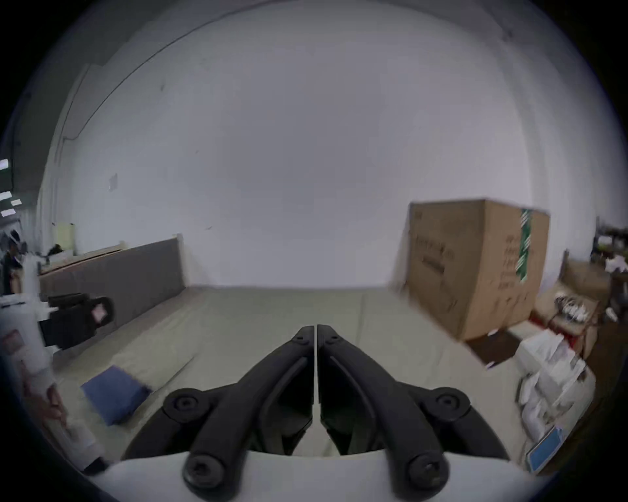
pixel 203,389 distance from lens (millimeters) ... 361
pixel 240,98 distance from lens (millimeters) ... 897
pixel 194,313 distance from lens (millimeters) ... 792
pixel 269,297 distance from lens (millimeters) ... 1006
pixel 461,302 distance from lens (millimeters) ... 512
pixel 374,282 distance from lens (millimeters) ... 1076
